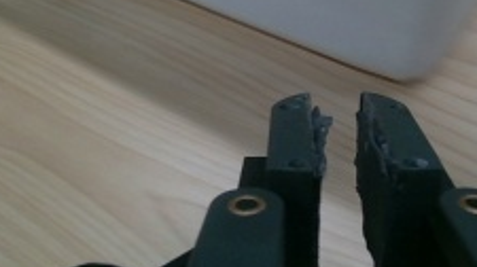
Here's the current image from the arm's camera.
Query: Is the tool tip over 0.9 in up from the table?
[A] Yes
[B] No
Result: A
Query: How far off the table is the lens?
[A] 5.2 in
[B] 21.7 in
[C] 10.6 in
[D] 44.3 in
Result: A
